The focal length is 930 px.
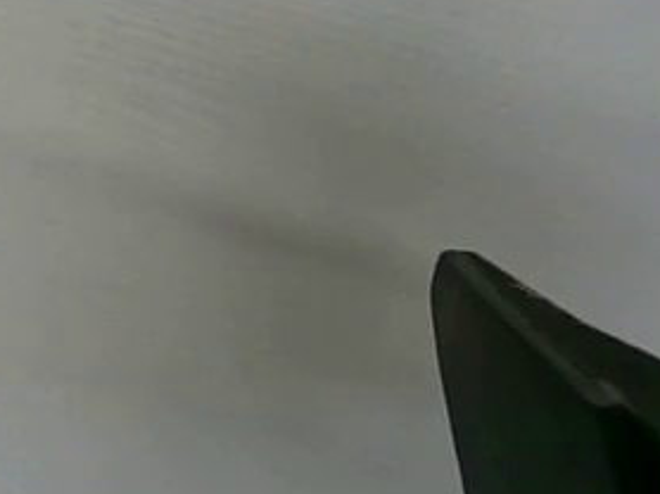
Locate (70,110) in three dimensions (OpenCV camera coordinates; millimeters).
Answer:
(-84, -44, 289)

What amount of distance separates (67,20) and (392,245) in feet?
0.410

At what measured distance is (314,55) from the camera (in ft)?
0.913

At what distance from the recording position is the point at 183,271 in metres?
0.309

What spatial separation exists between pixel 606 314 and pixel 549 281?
21 millimetres

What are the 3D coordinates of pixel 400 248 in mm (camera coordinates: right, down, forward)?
(22, 0, 302)

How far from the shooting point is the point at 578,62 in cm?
27.6

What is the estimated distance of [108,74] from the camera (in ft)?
0.930

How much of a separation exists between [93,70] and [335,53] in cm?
7.6

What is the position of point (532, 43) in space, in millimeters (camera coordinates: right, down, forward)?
(59, -60, 274)

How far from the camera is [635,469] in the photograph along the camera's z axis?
0.271ft

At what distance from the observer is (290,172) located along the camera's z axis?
294 mm

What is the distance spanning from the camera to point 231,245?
305mm

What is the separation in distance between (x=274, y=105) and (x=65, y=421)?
14.3 centimetres

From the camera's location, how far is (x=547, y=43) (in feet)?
0.899

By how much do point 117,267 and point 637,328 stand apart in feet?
0.558

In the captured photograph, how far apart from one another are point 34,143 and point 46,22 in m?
0.040

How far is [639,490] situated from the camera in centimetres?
8.2
